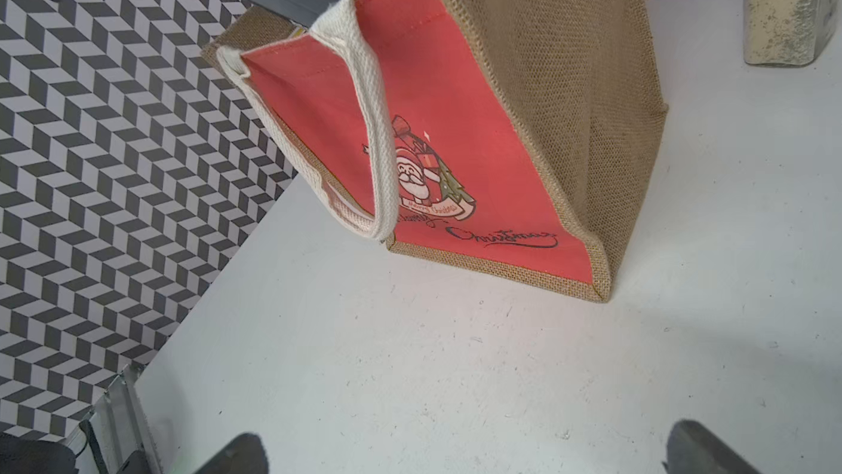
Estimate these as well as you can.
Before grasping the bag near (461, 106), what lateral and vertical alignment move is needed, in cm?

To center the bag on the tool axis, the gripper moves 1.5 centimeters right and 4.4 centimeters up.

